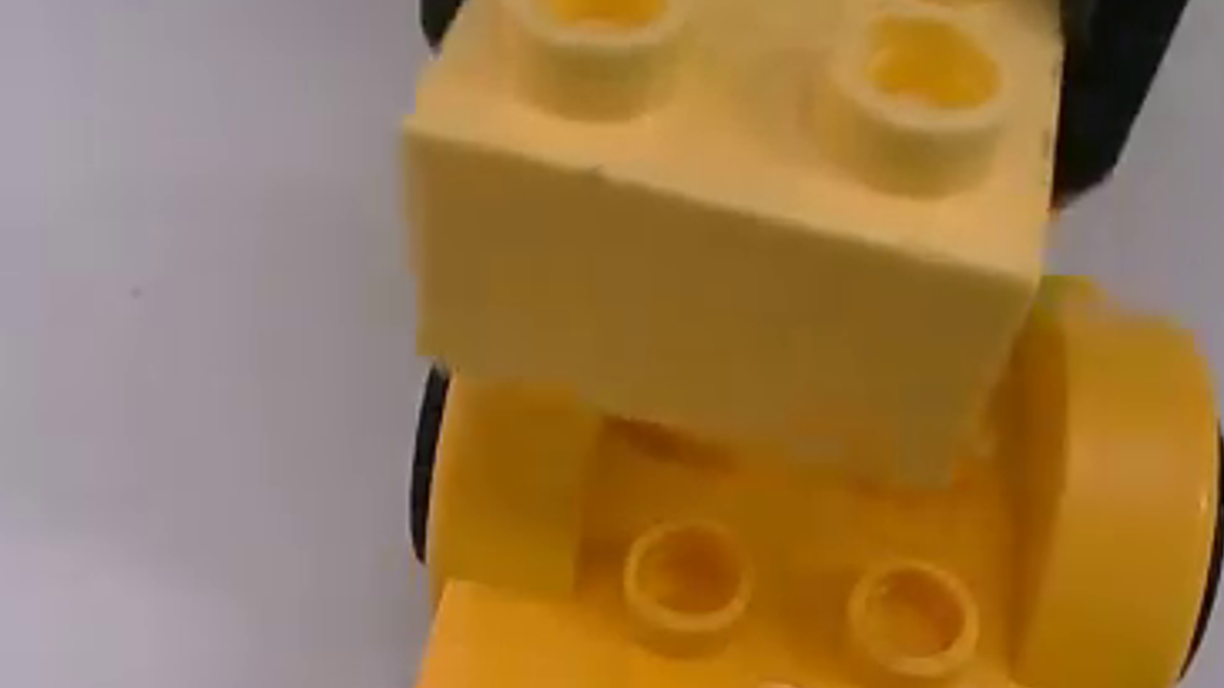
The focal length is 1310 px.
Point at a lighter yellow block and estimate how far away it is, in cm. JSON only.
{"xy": [732, 132], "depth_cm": 6.8}
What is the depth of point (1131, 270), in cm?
14.7
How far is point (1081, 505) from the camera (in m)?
0.090
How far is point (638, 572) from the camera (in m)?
0.092
